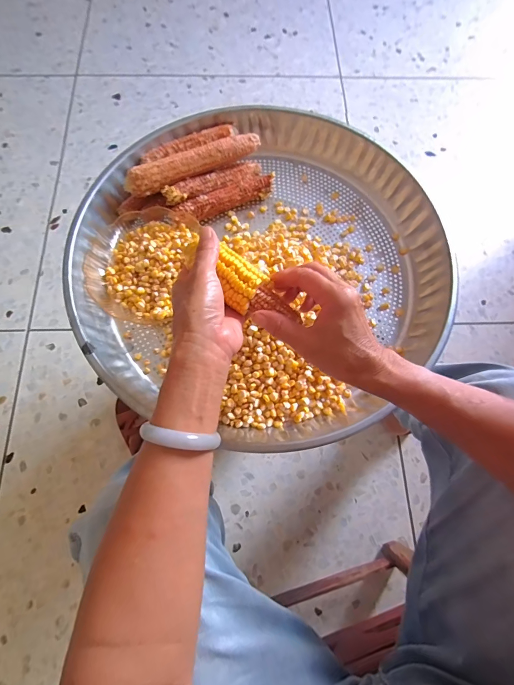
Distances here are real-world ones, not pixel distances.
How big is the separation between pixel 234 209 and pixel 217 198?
42mm

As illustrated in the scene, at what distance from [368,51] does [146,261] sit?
1.33 metres

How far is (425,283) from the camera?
1.492 ft

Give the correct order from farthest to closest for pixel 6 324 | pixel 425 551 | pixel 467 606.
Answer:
pixel 6 324, pixel 425 551, pixel 467 606

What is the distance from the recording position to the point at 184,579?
22.0cm

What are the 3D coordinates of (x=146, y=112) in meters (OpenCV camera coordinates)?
(-0.359, -0.744, 1.043)

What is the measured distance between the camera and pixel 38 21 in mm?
1154

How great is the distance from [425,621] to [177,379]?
38.4 cm

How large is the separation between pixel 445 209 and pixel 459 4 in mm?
1085

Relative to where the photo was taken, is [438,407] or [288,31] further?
[288,31]

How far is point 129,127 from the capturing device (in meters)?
1.02

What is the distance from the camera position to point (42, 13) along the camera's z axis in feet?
3.85

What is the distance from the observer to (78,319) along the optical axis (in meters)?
0.39

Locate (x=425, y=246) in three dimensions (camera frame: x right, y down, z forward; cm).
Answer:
(24.2, -13.9, 46.5)

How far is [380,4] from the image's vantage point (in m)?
1.27

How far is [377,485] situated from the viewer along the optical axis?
71.8cm

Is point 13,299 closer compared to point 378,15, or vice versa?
point 13,299

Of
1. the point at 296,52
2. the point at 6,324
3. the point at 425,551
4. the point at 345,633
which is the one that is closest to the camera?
the point at 425,551

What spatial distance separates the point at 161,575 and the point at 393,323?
0.40m

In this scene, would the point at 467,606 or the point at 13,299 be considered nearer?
the point at 467,606

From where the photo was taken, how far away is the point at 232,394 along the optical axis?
403 millimetres

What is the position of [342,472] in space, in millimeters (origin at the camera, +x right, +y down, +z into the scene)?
(192, 293, 727)

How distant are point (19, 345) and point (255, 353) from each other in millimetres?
698
